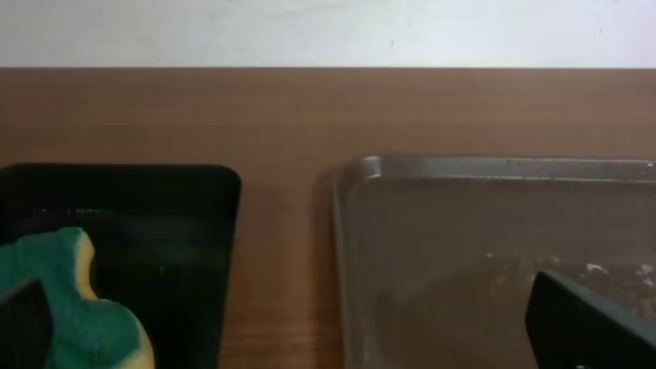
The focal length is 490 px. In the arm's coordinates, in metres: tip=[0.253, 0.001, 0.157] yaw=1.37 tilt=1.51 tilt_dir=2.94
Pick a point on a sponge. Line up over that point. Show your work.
Sponge: pixel (100, 362)
Going straight down, the gripper lands: below the image
Offset right in the image ≈ -0.090 m
Offset up in the image ≈ 0.080 m
Image right, in the arm's axes = (cos(yaw), sin(yaw)) = (cos(1.37), sin(1.37)) = (0.199, 0.980)
Image up, in the arm's axes = (-sin(yaw), cos(yaw)) = (-0.980, 0.199)
Move = offset right × image right + offset up × image up = -0.090 × (0.199, 0.980) + 0.080 × (-0.980, 0.199) = (-0.096, -0.072) m
New position = tip + move = (0.253, 0.001) + (-0.096, -0.072) = (0.157, -0.071) m
Distance to move = √((-0.096)² + (-0.072)²) = 0.120 m
Already lined up (within 0.02 m)? 0.120 ≥ 0.02, so no
